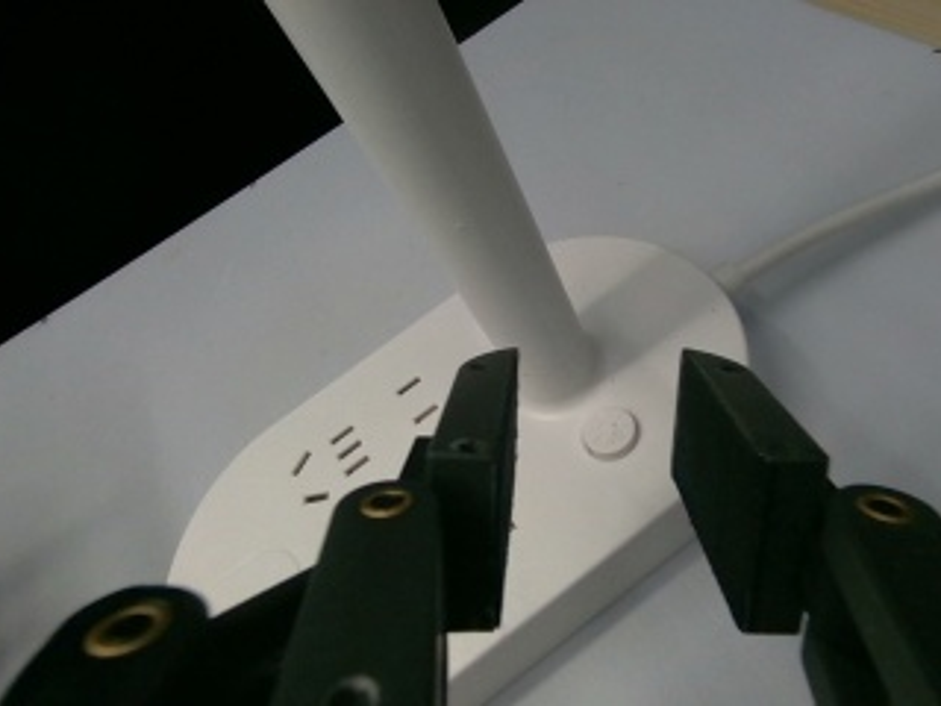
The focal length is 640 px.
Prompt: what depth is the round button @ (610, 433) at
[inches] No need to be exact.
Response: 6 in from the camera.

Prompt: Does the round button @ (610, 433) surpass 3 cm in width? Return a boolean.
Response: False

